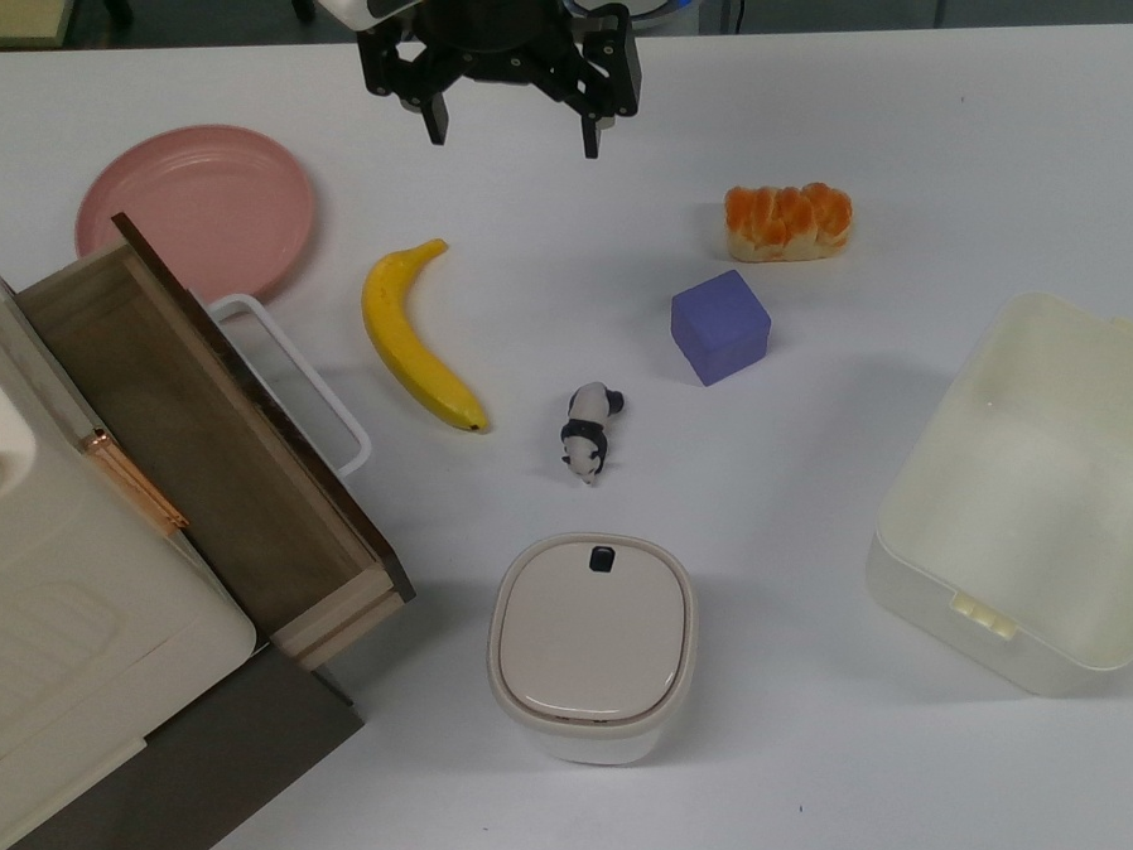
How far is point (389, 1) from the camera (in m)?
0.494
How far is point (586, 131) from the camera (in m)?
0.656
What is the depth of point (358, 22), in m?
0.492
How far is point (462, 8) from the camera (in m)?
0.536
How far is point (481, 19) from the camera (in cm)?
54.2
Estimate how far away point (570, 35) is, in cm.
59.3
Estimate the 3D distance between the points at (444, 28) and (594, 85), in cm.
10.9
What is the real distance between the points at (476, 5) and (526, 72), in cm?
6.8
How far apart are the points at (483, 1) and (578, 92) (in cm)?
9.9
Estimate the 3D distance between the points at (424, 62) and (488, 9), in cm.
11.9
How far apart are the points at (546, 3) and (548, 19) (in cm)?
1.0
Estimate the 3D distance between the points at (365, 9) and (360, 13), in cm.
0.3
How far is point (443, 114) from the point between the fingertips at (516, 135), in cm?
4.5
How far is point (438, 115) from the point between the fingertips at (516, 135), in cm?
4.8
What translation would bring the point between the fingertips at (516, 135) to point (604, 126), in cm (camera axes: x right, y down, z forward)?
5.6, 0.2, -2.6
